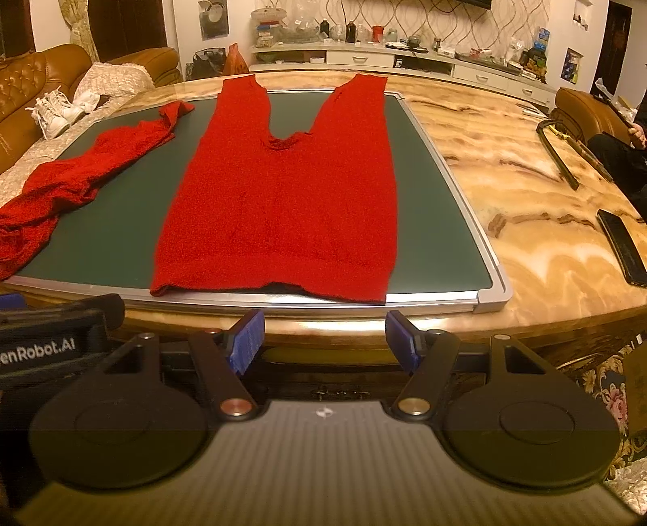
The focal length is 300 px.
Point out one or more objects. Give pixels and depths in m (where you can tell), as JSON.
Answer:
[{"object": "black phone", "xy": [621, 247]}, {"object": "cluttered white cabinet", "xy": [404, 60], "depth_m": 1.865}]

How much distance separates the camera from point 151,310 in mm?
270

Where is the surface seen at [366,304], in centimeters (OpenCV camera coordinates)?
(3.7, 5.2, 26.7)

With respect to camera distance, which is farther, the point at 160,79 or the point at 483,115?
the point at 160,79

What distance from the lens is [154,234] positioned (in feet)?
1.083

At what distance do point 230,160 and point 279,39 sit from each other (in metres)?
2.002

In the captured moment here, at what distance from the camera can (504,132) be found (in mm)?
602

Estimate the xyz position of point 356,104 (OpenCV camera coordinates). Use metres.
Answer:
(0.067, -0.310, 0.599)

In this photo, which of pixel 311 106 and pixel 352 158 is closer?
pixel 352 158

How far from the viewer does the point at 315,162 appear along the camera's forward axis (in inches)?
16.74

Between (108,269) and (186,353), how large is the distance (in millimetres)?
298

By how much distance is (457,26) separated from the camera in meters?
1.797

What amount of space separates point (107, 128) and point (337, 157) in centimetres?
65.2

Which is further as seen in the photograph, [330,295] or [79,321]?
[330,295]

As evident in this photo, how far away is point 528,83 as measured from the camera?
1.771 metres

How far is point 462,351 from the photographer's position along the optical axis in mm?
86

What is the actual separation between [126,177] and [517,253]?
610mm

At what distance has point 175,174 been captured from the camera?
41.9 centimetres
